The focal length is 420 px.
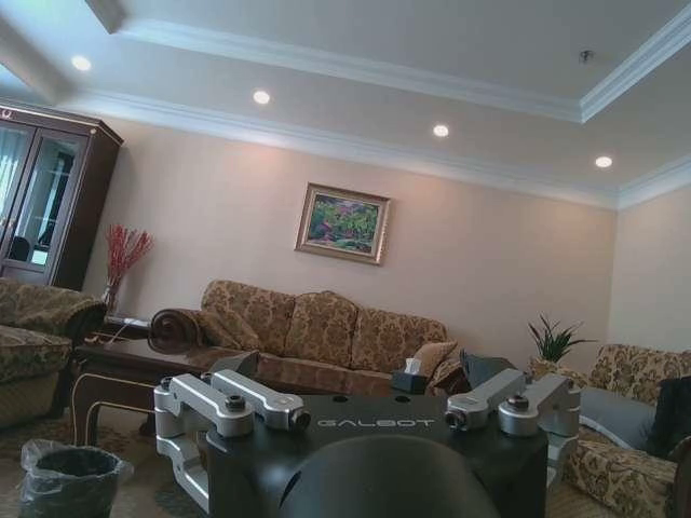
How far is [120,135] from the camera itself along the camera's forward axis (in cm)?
388.0

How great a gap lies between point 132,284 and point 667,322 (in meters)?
4.361

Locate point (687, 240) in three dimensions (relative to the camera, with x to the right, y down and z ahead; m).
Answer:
(2.622, -0.166, 3.148)

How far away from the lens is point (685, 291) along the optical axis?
10.097 feet

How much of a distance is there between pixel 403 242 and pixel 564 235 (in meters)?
1.525

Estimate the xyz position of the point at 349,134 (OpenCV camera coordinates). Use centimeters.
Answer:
(8.6, -118.2, 389.8)

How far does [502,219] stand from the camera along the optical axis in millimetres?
3919

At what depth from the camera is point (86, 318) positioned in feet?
7.499

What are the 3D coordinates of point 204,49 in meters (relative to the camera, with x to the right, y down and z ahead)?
(-0.959, -1.512, 2.967)

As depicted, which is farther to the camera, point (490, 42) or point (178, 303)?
point (178, 303)

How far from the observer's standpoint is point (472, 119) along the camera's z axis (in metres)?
3.262

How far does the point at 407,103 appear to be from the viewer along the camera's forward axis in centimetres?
319.6

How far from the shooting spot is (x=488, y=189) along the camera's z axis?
3.959 metres

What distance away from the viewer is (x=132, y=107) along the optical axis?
3.923 meters

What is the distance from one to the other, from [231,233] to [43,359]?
205.8 centimetres

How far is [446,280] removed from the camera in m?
3.810

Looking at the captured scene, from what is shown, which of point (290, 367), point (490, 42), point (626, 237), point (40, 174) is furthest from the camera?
point (626, 237)

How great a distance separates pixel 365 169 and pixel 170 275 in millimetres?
2008

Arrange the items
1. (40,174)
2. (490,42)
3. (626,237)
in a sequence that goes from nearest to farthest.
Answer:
(490,42) < (40,174) < (626,237)

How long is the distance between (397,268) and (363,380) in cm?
182.4

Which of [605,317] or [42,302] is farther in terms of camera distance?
[605,317]

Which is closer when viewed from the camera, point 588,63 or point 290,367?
point 290,367

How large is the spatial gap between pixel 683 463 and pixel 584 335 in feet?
9.076
